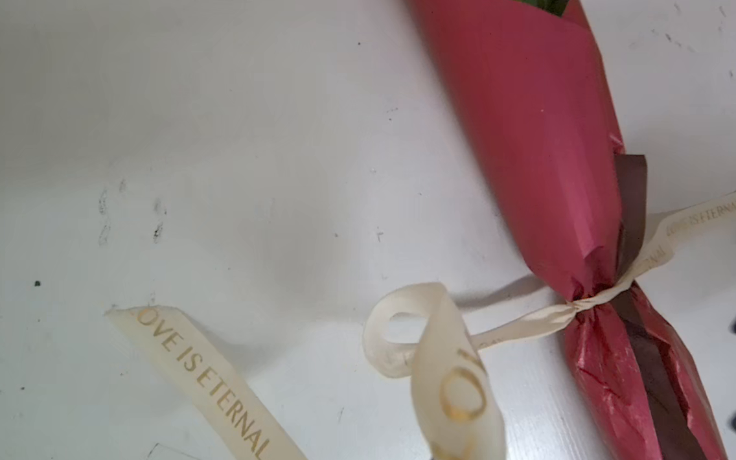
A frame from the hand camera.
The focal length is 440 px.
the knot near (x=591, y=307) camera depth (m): 0.289
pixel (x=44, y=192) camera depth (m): 0.273
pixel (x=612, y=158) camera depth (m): 0.261
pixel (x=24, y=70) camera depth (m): 0.280
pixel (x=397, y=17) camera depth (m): 0.328
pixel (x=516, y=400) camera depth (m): 0.303
